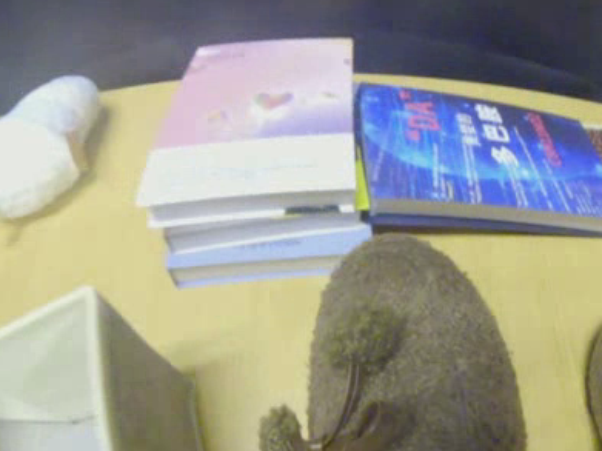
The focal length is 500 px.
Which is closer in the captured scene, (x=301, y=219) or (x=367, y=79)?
(x=301, y=219)

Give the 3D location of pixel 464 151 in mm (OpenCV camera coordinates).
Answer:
(142, -81, 448)

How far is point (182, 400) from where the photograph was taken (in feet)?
1.077

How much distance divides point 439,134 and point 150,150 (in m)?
0.314

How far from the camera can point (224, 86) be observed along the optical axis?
47.1 centimetres

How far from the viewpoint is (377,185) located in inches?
15.85

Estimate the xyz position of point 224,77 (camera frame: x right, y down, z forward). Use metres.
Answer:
(-0.090, -0.169, 0.483)

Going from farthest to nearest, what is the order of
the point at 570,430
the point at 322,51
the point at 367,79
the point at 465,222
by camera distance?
the point at 367,79
the point at 322,51
the point at 465,222
the point at 570,430

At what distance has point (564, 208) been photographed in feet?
1.374

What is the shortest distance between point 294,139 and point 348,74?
122mm

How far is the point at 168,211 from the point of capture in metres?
0.372

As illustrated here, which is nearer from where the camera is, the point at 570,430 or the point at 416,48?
the point at 570,430

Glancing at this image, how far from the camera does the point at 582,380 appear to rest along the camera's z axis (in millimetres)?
347

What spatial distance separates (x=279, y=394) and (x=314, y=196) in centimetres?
16.5

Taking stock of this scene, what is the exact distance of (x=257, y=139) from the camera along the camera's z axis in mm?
410

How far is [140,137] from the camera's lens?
0.577m

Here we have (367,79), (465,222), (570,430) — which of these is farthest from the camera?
(367,79)

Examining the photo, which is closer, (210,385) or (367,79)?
(210,385)

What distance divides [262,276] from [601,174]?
36.0cm

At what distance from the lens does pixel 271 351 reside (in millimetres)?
379

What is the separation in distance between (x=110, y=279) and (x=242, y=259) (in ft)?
0.445

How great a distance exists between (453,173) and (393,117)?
0.093m

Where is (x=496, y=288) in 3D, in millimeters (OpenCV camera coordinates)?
(170, 61, 413)
